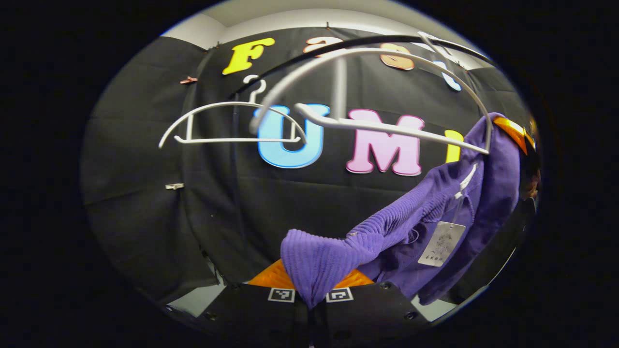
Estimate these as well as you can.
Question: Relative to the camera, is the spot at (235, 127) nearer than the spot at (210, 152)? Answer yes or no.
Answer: yes

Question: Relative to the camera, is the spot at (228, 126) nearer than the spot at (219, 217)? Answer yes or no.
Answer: yes

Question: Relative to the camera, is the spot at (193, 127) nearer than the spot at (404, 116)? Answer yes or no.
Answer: no

